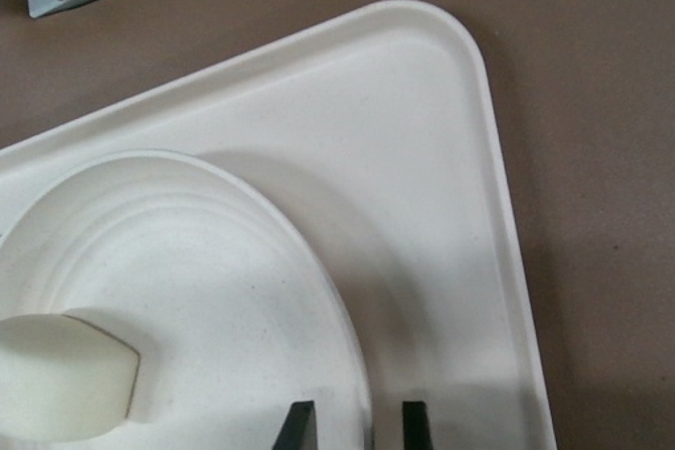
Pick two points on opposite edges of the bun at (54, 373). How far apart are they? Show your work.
True span ≈ 4.9 cm
Opposite edges: (43, 440), (64, 315)
Apparent span = √((64 - 43)² + (440 - 315)²) = 127 px
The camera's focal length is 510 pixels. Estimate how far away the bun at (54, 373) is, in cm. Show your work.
Depth = focal length · true span / apparent span = 510 · 4.9 / 127 = 19.7 cm
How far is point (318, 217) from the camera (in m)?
0.190
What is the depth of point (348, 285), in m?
0.185
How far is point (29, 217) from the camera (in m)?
0.202
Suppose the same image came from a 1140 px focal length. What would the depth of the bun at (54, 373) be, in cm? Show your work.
Depth = focal length · true span / apparent span = 1140 · 4.9 / 127 = 44.0 cm
